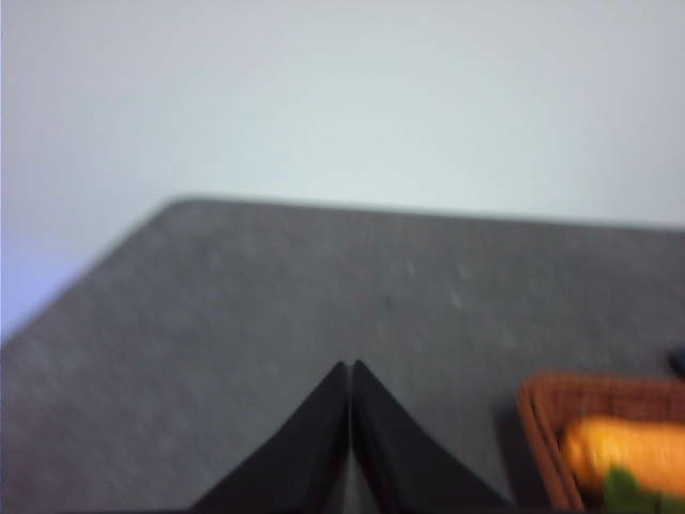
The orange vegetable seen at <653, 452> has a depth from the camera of 11 in.
